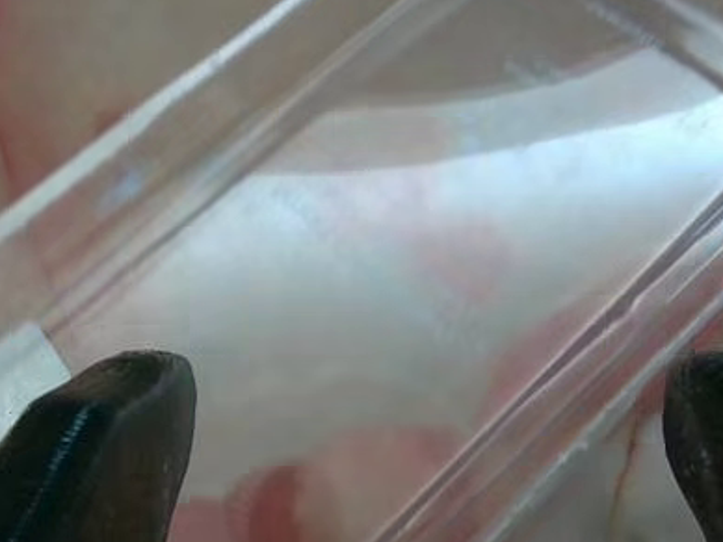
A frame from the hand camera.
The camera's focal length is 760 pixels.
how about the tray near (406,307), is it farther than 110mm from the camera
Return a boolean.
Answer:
True
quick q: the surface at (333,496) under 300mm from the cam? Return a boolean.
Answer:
True
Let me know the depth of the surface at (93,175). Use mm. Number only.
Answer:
162
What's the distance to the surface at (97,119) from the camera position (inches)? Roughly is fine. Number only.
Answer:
7
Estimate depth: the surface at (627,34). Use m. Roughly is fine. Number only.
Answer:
0.15
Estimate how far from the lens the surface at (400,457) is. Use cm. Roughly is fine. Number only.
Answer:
12
